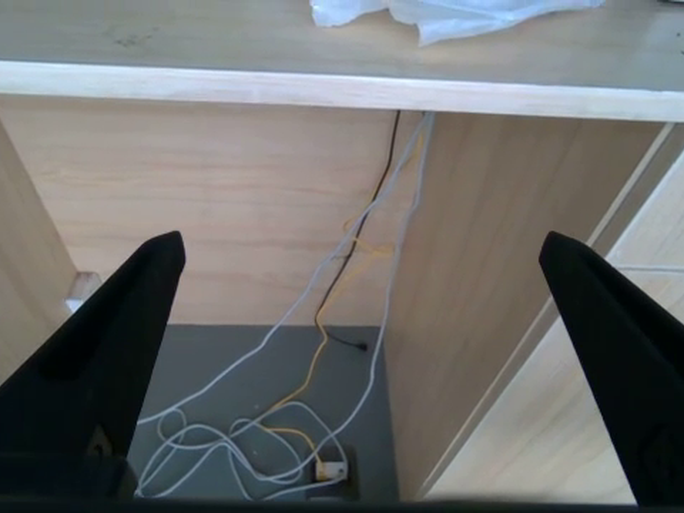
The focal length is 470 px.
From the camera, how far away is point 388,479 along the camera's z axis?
104.2cm

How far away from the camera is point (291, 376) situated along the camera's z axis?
116.4cm

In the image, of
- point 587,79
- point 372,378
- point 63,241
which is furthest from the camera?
point 372,378

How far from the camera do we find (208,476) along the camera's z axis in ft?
3.393

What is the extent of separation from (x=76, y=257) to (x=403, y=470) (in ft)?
2.830

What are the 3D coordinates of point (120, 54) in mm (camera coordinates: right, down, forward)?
(-104, -95, 223)

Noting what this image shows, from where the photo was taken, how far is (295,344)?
1.218 meters

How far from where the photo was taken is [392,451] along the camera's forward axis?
1.074 m

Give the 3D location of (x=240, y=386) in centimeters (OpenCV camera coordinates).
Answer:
(-24.8, 31.8, 114.5)

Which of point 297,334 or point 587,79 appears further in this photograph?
point 297,334

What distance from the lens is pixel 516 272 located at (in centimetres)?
50.0

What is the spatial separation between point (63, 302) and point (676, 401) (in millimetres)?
1164

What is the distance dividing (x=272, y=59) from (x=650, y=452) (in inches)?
8.41

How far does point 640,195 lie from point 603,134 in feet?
0.213

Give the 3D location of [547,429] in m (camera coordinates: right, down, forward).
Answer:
(0.260, 0.219, 0.602)

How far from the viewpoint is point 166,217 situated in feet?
3.228

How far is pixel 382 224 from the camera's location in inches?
39.17

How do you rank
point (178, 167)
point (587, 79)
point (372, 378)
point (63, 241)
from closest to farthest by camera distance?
point (587, 79)
point (178, 167)
point (63, 241)
point (372, 378)

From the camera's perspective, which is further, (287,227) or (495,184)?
(287,227)

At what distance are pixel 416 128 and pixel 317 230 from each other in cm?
31.0

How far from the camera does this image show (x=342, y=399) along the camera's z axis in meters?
1.138

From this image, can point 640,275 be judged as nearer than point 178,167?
Yes

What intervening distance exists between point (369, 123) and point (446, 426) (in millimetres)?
517
